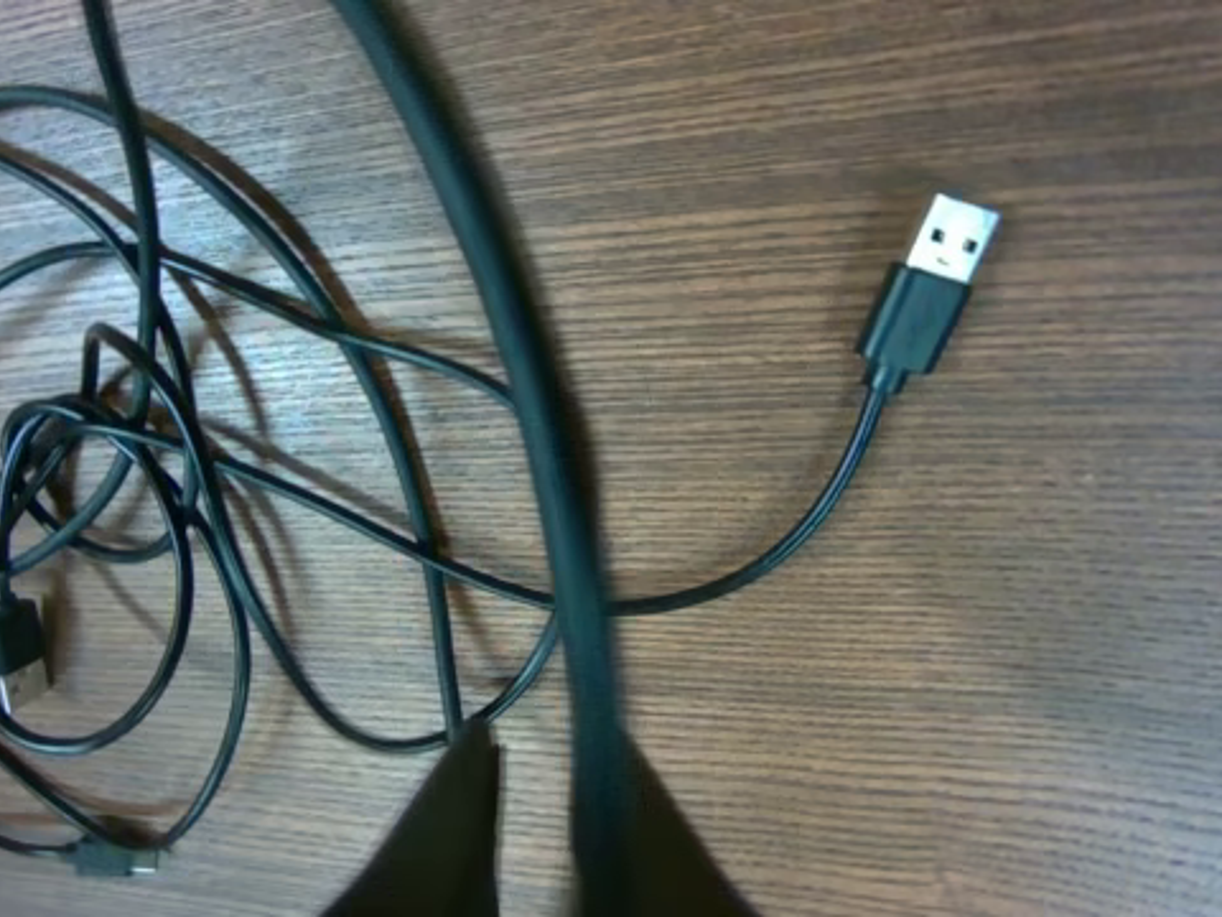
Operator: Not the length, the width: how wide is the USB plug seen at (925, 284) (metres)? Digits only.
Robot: 0.014
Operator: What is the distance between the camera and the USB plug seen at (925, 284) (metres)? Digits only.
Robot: 0.142
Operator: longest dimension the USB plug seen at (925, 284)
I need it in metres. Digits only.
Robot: 0.034
